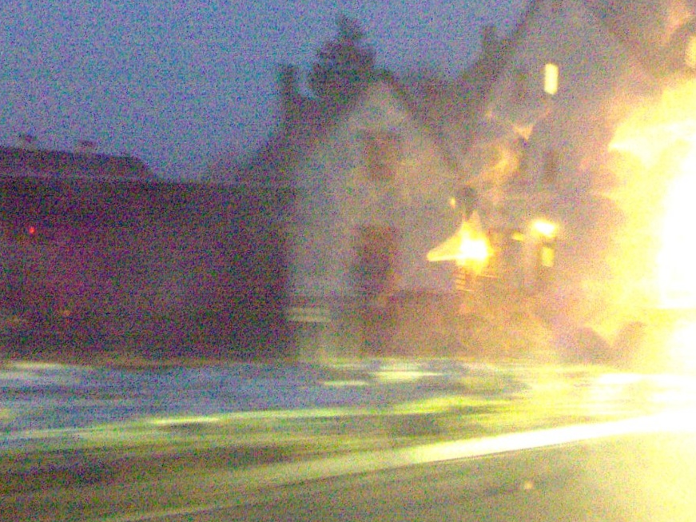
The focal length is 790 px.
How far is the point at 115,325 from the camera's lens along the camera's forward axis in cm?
2424

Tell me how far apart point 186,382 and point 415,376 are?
324 centimetres

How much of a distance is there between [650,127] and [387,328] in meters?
13.0

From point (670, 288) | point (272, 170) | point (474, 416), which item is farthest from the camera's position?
point (670, 288)

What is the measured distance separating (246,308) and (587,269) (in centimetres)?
1632

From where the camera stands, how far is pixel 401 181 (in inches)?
1076

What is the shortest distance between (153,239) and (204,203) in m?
2.02

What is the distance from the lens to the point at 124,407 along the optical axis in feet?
29.1

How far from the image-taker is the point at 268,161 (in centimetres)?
2896

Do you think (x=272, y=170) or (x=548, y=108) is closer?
(x=272, y=170)

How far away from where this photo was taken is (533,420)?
25.7ft

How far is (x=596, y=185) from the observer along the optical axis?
1333 inches

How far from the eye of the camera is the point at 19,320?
2330cm

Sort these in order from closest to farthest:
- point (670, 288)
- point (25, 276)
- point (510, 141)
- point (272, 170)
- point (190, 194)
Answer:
1. point (25, 276)
2. point (190, 194)
3. point (272, 170)
4. point (670, 288)
5. point (510, 141)

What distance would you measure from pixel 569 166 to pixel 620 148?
2.93m

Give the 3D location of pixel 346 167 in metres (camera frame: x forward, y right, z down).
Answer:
(26.61, -0.09, -3.02)

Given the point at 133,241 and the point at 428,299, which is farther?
the point at 428,299

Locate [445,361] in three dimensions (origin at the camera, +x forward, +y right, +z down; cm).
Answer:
(1283, 156, 156)

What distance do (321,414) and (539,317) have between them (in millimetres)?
23261

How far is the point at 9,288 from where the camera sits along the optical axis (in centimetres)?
2322

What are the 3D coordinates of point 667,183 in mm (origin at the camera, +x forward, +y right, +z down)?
(31790, 12297, -2863)

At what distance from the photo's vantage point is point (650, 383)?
10.4 metres

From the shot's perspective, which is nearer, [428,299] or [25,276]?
[25,276]
